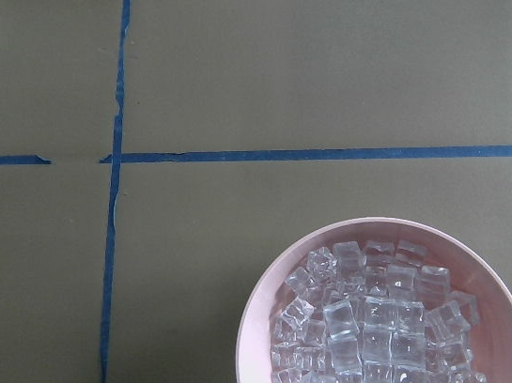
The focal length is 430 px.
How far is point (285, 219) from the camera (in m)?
0.417
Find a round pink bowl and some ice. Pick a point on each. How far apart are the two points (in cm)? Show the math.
Round pink bowl: pixel (500, 341), depth ≈ 32.1 cm
Ice: pixel (341, 325), depth ≈ 34.7 cm
Offset across the image ≈ 11.5 cm
Depth offset = 34.7 - 32.1 = 2.6 cm
Total distance = √(offset across the image² + depth offset²) = √(11.5² + 2.6²) = 11.8 cm
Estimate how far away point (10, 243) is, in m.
0.458
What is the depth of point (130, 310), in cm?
43.1
